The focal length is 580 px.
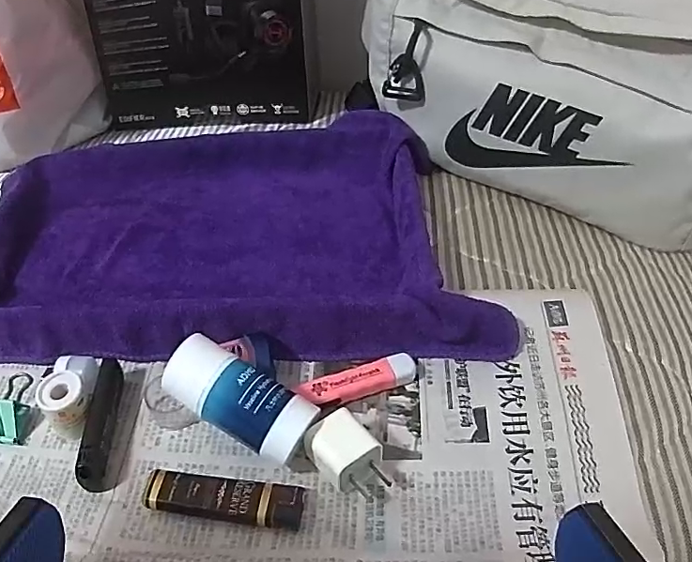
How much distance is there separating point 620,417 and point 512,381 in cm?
6.7

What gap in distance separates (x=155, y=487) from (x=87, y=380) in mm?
80

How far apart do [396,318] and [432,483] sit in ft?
0.304

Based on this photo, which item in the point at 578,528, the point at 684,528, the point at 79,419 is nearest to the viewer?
the point at 578,528

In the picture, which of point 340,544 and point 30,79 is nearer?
point 340,544

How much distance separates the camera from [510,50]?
396 millimetres

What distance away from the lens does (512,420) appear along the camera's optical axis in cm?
29.6

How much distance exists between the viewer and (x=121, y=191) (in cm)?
47.0

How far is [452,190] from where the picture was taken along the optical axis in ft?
1.528

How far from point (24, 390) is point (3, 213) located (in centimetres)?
17.3

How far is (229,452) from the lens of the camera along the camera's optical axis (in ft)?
0.949

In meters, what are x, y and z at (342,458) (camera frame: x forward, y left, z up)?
(0.260, 0.001, -0.082)

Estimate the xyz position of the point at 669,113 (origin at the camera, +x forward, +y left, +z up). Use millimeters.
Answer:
(348, -227, 122)

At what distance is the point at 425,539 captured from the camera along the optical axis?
247 millimetres

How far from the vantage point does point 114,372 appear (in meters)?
0.310

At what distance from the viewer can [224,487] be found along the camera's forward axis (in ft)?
0.861

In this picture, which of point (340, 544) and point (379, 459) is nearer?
point (340, 544)

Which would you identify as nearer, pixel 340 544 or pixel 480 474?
pixel 340 544

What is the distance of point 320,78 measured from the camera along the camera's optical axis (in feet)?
2.015

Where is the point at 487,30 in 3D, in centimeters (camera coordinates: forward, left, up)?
(40.1, -10.8, 19.1)

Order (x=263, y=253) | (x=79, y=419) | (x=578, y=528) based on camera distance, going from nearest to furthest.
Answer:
(x=578, y=528) → (x=79, y=419) → (x=263, y=253)

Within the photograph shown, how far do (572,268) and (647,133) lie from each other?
0.373 ft

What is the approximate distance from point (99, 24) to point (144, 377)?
1.207 feet
